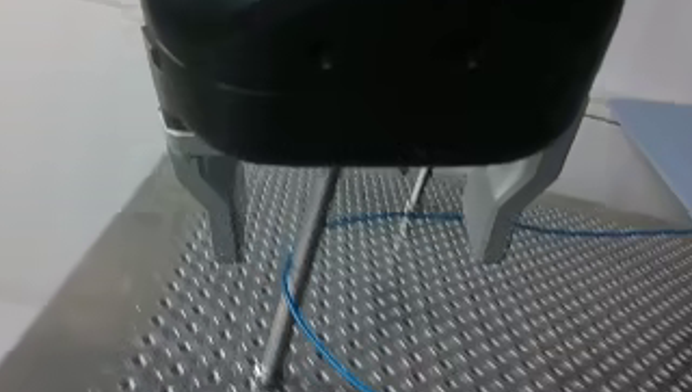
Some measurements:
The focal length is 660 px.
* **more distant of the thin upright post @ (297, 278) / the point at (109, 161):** point at (109, 161)
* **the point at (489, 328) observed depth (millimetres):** 478
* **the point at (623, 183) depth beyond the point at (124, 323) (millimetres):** 941
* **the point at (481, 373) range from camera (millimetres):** 419
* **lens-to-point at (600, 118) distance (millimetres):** 1287
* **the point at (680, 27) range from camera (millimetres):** 1382
